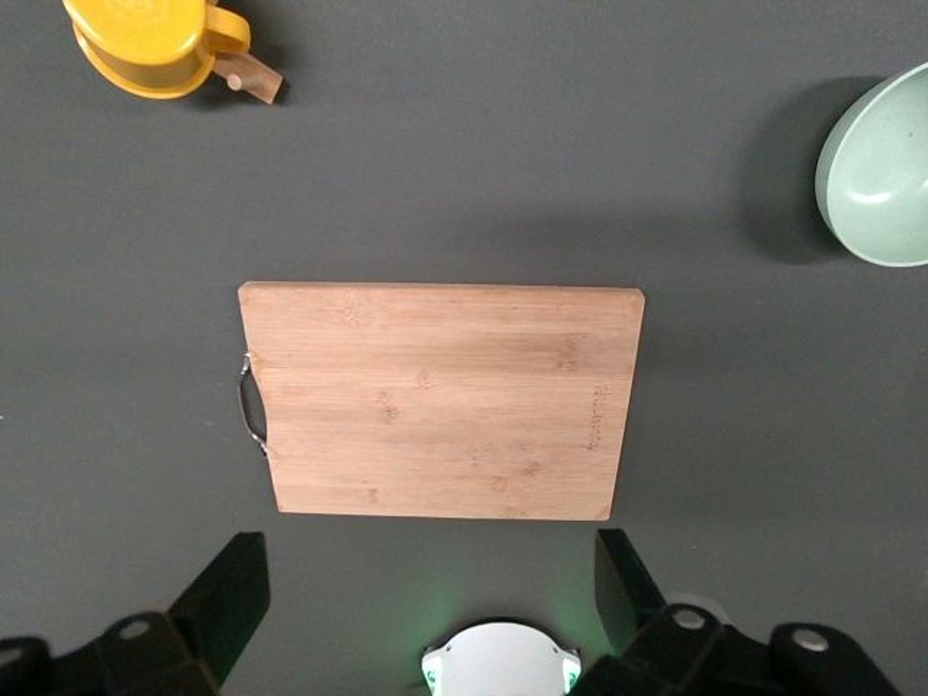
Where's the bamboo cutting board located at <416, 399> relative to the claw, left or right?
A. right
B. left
B
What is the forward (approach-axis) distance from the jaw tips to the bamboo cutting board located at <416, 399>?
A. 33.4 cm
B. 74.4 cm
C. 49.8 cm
A
